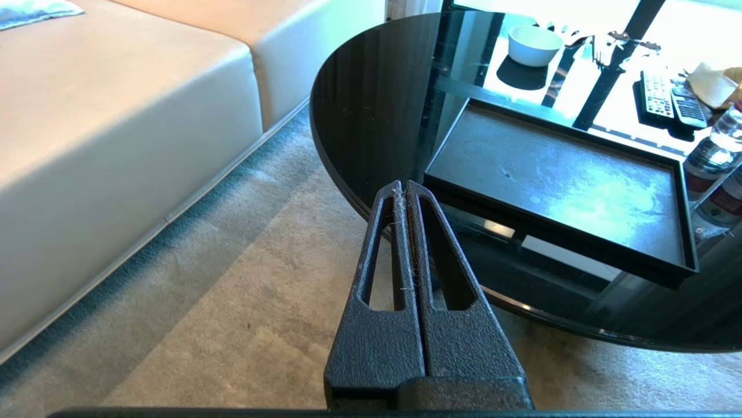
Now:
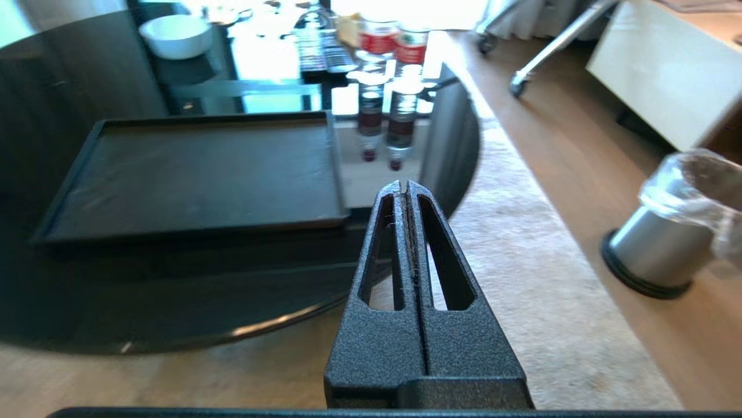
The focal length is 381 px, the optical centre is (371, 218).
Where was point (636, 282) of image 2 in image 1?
out of view
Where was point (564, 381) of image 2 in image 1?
out of view
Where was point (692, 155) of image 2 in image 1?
out of view
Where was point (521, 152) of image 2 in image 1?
hidden
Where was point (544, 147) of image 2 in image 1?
hidden
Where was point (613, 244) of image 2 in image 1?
out of view
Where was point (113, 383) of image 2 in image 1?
[240, 351]
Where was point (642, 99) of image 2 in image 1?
out of view
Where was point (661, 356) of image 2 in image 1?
out of view
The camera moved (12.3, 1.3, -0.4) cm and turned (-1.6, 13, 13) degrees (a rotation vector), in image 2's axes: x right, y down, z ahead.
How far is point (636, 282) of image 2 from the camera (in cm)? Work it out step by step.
Same point in image 1: out of view, so can't triangulate
Depth by eye ≈ 97.8 cm
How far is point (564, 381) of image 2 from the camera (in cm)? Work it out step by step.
Same point in image 1: out of view, so can't triangulate
Depth by eye ≈ 81.5 cm
